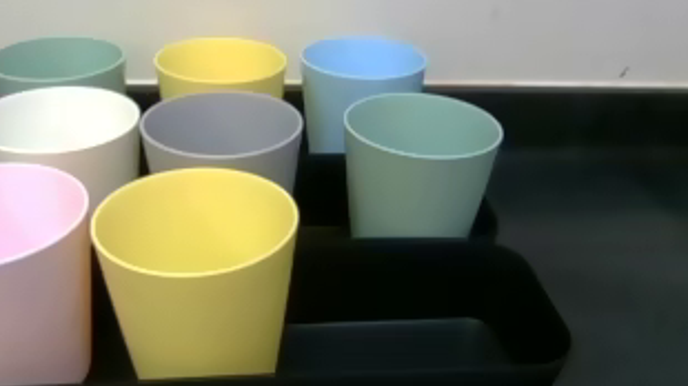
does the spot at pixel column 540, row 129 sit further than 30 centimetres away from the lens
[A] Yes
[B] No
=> A
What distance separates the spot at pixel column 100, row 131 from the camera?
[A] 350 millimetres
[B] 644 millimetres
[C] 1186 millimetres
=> A
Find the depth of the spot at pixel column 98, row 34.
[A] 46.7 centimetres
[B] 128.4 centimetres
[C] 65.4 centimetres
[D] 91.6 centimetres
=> A
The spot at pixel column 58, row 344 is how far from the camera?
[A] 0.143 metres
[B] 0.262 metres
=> B
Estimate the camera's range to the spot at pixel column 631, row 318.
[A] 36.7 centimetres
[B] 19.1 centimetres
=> A
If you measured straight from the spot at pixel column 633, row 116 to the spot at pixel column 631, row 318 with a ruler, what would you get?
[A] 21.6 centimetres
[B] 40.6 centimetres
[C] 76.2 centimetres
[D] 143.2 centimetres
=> A
